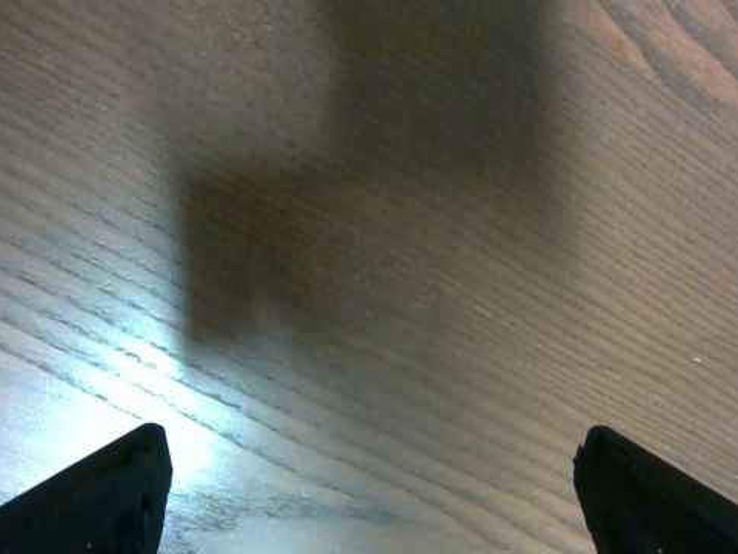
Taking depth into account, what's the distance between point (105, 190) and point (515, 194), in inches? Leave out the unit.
5.2
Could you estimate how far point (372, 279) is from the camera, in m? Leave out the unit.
0.166
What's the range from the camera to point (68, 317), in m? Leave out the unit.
0.148
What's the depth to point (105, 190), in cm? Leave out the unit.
14.6
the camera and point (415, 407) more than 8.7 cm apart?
Yep.
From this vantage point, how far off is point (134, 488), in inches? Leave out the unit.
3.4
